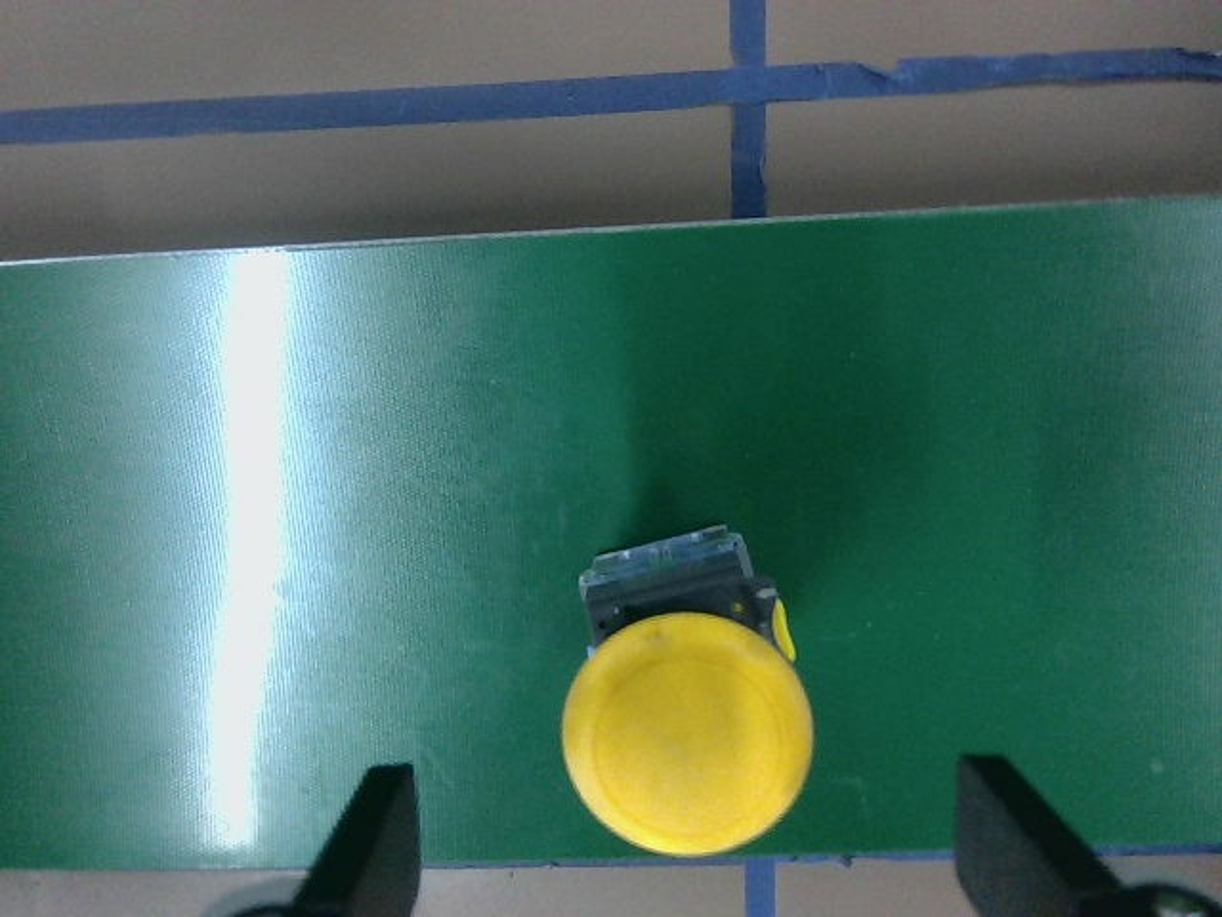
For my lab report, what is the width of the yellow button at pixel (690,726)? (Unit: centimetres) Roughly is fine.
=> 4
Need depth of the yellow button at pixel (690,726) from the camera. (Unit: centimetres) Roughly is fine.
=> 15
